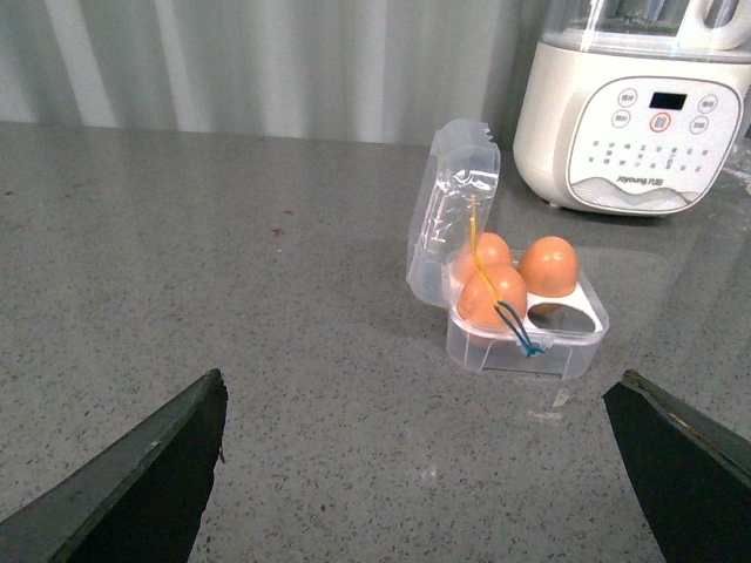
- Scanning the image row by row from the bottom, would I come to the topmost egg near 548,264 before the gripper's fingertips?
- no
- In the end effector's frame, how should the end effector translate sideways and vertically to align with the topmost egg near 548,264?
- right by 0.106 m, down by 0.071 m
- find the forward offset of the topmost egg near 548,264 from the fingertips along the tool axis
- 0.199 m
